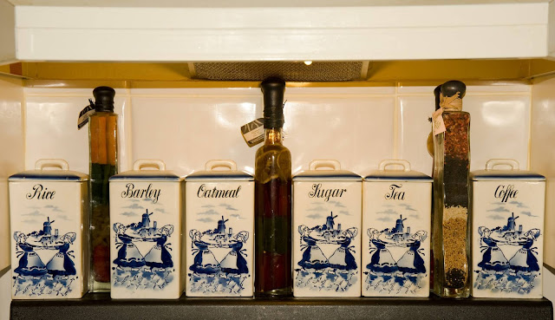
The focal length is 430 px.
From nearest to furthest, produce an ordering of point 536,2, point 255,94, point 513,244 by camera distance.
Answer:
1. point 536,2
2. point 513,244
3. point 255,94

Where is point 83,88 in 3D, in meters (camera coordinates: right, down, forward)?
(-0.39, -0.15, 0.88)

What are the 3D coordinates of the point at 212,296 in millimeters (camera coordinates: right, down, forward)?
(-105, 218, 692)

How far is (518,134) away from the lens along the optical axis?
0.87m

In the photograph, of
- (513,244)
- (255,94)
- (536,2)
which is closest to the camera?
(536,2)

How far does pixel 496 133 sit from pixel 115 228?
0.74 meters

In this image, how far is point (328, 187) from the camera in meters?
0.69

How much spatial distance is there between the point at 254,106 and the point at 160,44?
32cm

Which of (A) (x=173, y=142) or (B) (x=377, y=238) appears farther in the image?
(A) (x=173, y=142)

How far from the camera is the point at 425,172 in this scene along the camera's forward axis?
87cm

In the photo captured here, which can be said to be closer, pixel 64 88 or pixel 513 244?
pixel 513 244

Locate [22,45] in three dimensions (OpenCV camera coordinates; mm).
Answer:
(-338, -152, 574)

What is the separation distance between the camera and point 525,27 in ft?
1.87

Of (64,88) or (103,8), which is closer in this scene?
(103,8)

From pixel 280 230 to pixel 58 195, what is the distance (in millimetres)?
362

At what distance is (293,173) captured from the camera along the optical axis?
87 centimetres

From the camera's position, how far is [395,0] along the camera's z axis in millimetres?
563

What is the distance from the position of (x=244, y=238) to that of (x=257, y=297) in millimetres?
99

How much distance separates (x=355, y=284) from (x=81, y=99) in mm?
638

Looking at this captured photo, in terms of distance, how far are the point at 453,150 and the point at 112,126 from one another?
574 millimetres

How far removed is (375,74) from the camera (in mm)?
869

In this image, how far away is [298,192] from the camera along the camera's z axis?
2.27 ft

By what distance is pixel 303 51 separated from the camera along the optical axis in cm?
58
